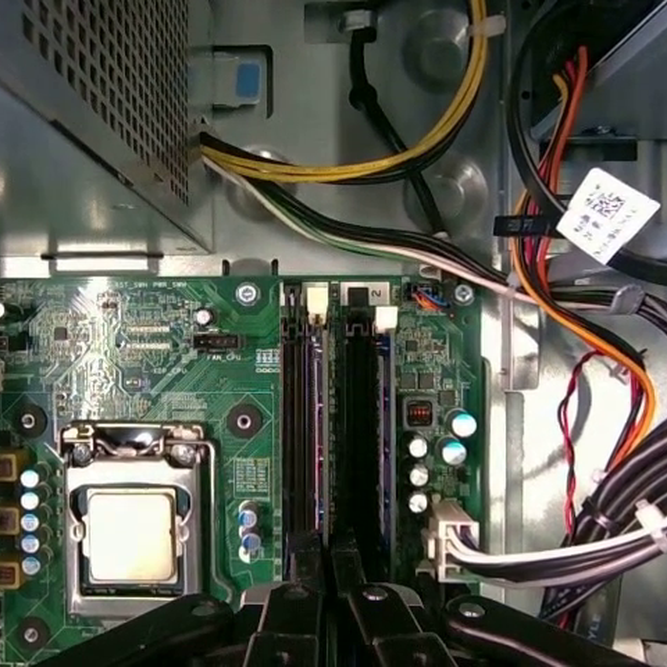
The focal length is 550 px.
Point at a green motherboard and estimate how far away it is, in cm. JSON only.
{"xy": [128, 349], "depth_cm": 18.9}
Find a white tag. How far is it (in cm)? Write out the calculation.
Position in the image: (609, 209)
Endpoints: (573, 197), (634, 236)
Apparent size = √((634 − 573)² + (236 − 197)²) = 72 px
True size ≈ 1.3 cm
Distance = focal length × true size ÷ apparent size = 550 × 1.3 ÷ 72 = 9.9 cm
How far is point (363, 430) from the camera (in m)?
0.174
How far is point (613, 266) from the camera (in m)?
0.115
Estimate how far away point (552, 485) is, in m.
0.193
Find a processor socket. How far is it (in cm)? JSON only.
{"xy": [129, 534], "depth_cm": 18.3}
